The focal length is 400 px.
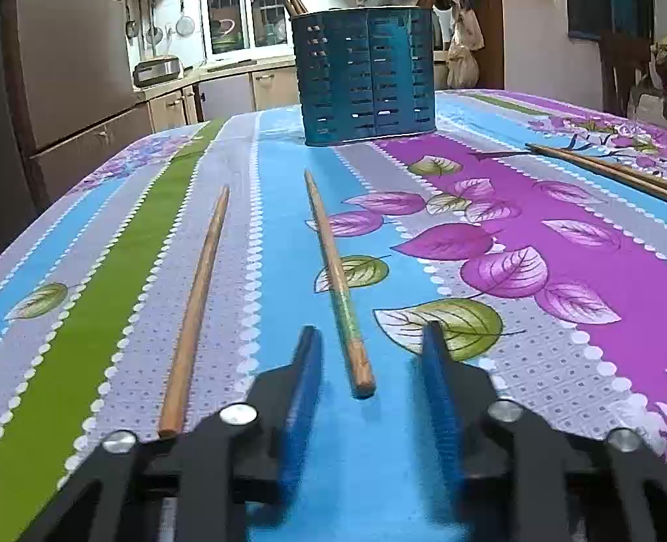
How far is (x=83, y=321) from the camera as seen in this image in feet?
0.560

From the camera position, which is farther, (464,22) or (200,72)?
(200,72)

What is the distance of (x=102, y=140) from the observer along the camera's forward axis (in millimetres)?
818

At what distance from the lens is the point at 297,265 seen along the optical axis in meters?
0.193

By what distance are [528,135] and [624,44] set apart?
1.736 metres

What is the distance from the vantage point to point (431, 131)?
40.6 cm

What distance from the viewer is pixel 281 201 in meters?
0.271

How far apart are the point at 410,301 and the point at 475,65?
5.024 feet

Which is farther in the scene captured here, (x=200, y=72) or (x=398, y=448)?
(x=200, y=72)

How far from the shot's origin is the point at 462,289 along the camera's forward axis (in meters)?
0.159

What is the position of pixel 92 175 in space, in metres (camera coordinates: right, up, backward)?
(-0.323, 0.118, -0.453)

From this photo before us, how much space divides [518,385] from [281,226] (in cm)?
16.5

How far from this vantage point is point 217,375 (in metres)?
0.134

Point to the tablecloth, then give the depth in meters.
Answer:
(534, 228), 0.196 meters

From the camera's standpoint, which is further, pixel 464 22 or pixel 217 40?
pixel 217 40

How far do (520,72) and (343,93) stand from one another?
4.334ft

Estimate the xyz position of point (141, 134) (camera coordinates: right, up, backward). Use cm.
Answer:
(-60.2, 40.5, -108.8)

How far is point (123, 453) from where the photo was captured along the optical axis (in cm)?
6.8
